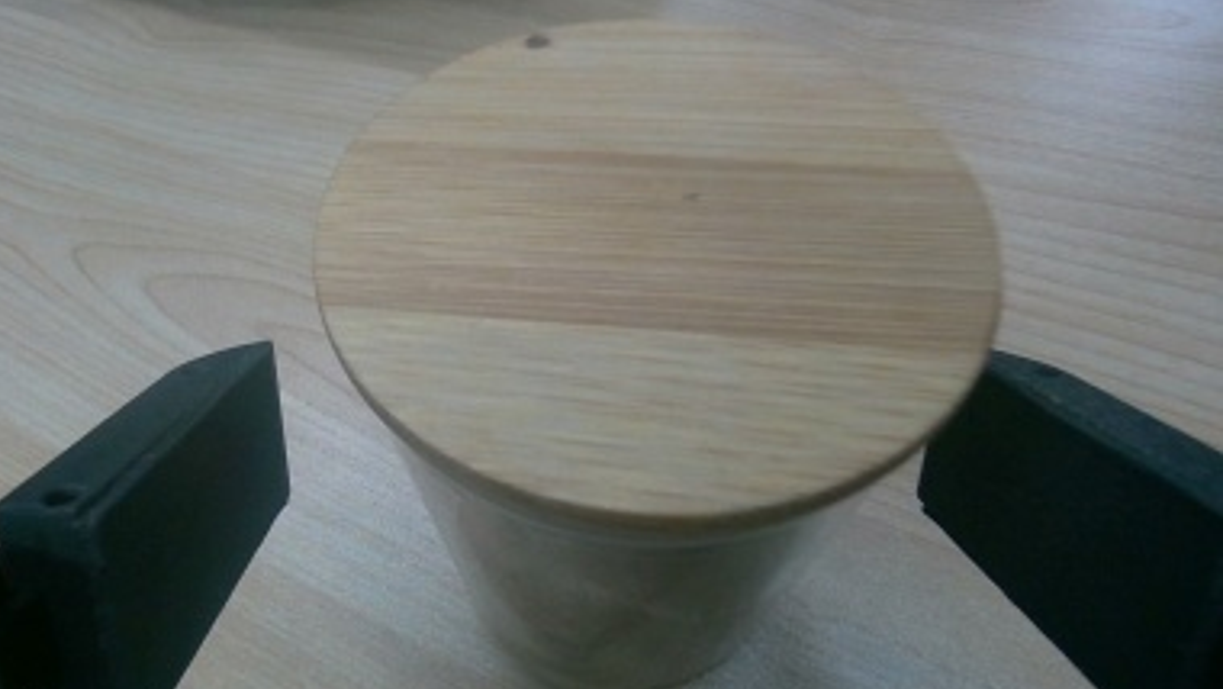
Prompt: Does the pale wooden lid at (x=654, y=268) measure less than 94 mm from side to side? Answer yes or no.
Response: yes

